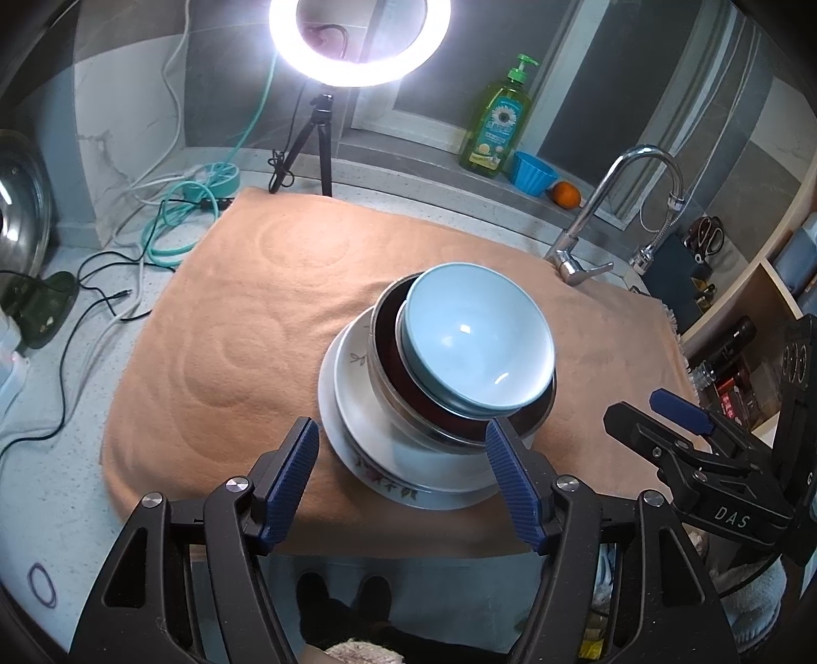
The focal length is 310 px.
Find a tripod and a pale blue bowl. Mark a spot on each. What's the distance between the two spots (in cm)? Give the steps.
Tripod: pixel (321, 114), depth ≈ 36.8 cm
Pale blue bowl: pixel (478, 342), depth ≈ 21.6 cm
Gap across the image ≈ 38.0 cm
Depth gap = 36.8 - 21.6 = 15.2 cm
Straight-line distance = √(gap across the image² + depth gap²) = √(38.0² + 15.2²) = 40.9 cm
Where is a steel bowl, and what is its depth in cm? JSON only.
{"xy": [421, 418], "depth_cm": 16.7}
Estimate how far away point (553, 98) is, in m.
0.477
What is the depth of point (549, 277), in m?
0.486
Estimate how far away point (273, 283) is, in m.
0.320
